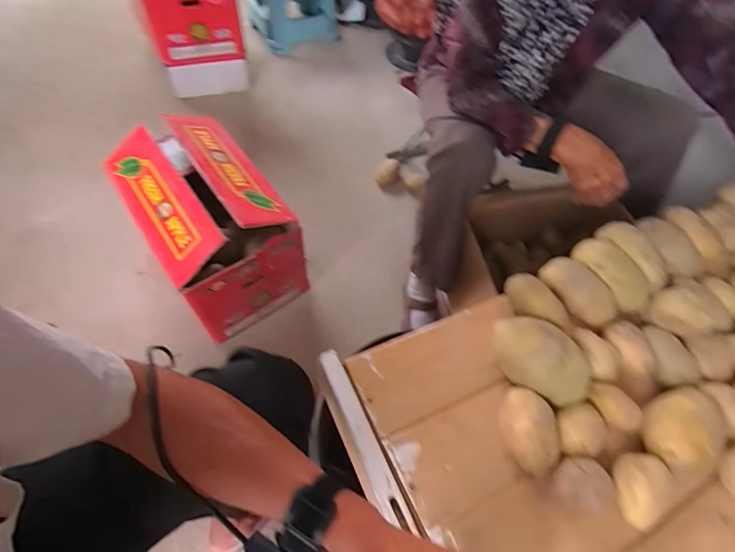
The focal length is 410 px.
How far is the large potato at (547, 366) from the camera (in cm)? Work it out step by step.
Opposite edges: (493, 328), (591, 381)
Actual size ≈ 13.0 cm
Size in pixels = √((591 − 493)² + (381 − 328)²) = 111 px
Distance = focal length × actual size ÷ size in pixels = 410 × 13.0 ÷ 111 = 48.0 cm
